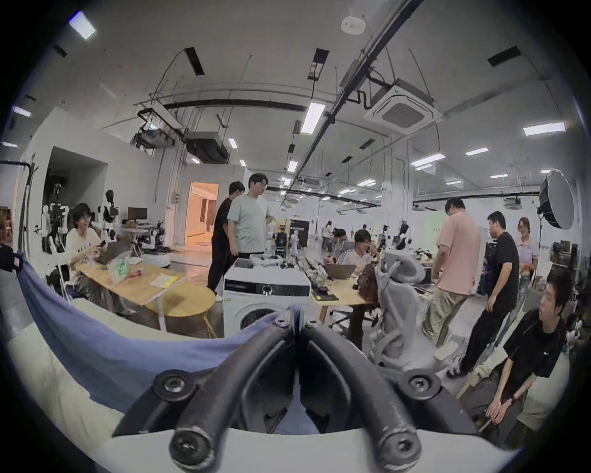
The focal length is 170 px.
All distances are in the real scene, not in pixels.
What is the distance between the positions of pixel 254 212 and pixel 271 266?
2.389 feet

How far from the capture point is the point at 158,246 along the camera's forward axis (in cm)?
289.4

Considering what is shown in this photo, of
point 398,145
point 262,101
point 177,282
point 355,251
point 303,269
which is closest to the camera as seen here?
point 177,282

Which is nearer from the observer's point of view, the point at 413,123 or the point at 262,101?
the point at 413,123

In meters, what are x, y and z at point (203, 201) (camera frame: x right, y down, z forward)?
(-3.402, -1.306, 5.843)

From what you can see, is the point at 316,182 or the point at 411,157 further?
the point at 316,182

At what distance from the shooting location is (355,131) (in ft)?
18.989

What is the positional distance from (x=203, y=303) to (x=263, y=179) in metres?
1.463

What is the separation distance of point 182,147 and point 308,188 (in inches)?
223.58

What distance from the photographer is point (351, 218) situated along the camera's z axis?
7.405 m

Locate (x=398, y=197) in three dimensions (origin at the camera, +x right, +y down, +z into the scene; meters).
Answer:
(3.707, -1.406, 5.535)

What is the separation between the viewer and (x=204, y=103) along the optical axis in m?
2.734

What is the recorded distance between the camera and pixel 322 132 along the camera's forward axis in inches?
149.47

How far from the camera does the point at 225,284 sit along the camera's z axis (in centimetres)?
106.7

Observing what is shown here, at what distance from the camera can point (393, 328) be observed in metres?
0.827

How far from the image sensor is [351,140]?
653.6 cm

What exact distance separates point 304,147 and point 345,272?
7445mm

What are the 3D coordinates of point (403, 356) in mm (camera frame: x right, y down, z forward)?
(617, 688, 724)

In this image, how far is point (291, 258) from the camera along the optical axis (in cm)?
153.6

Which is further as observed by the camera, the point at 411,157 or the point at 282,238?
the point at 411,157

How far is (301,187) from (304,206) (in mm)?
1072

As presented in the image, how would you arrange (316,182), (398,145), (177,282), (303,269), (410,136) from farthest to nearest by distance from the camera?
(316,182)
(398,145)
(410,136)
(303,269)
(177,282)

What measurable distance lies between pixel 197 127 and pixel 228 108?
126.6 centimetres
